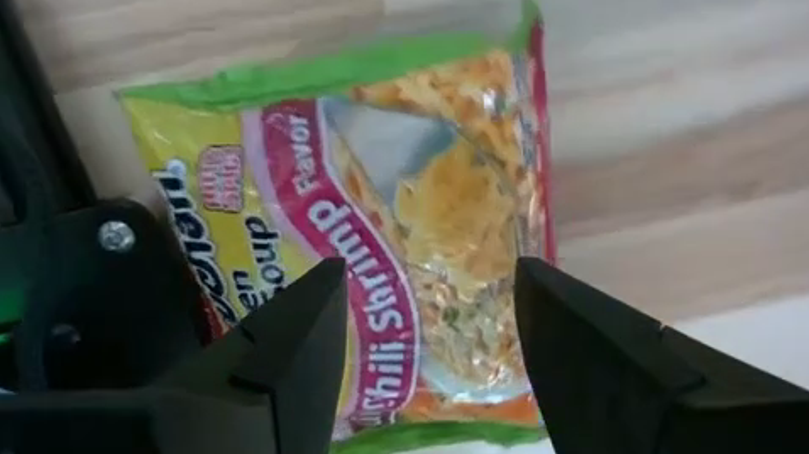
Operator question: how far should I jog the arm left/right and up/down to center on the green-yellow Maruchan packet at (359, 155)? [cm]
1.6 to the left; 1.6 up
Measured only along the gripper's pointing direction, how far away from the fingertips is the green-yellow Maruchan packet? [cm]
3.7
